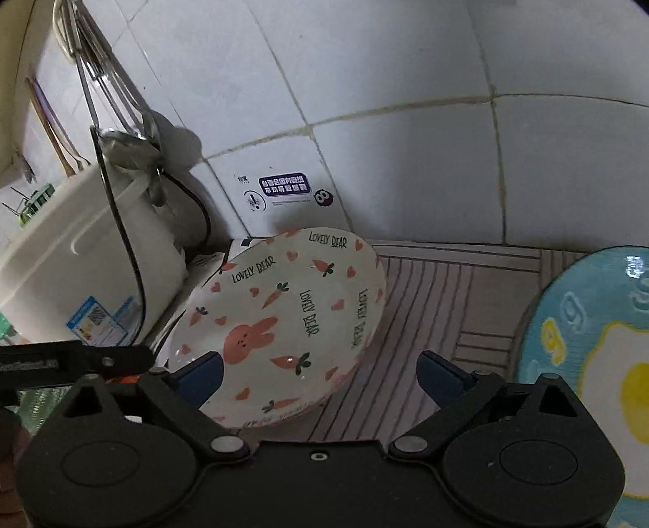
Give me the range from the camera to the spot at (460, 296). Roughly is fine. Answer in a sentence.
The z-distance from the camera to the spot at (460, 296) is 213 mm.
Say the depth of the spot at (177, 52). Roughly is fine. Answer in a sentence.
The range from the camera to the spot at (177, 52) is 226 mm.
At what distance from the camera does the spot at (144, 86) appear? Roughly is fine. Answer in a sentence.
The spot at (144, 86) lies at roughly 270 mm from the camera.
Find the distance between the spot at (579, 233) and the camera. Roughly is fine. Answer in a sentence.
The spot at (579, 233) appears at a camera distance of 192 mm.
